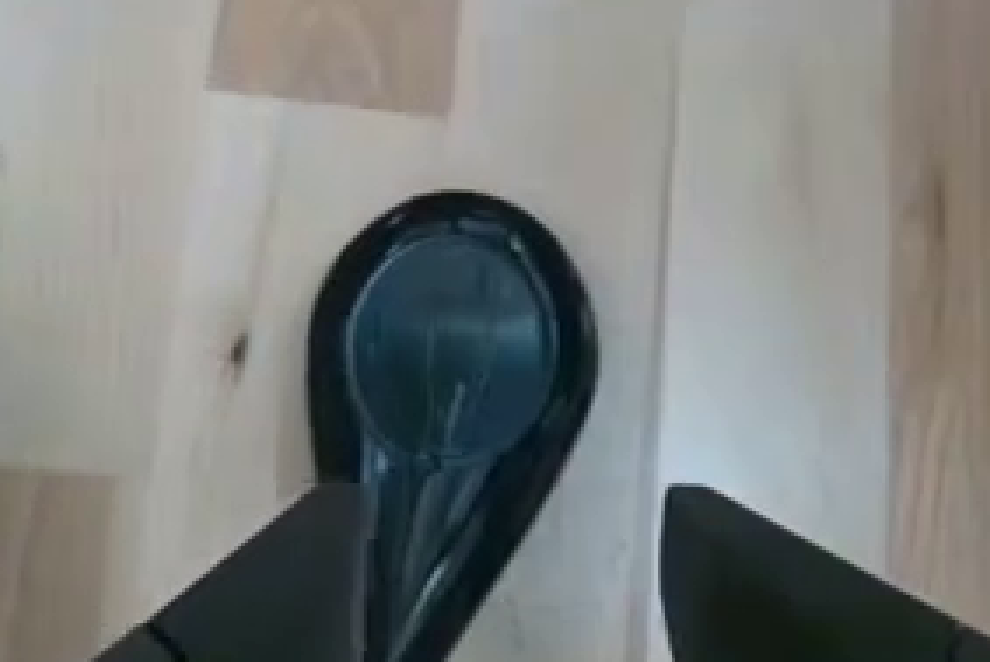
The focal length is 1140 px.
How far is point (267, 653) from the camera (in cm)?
7.1
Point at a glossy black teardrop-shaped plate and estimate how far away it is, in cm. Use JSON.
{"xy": [456, 345], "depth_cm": 19.8}
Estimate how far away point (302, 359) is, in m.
0.20
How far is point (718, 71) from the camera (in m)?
0.22
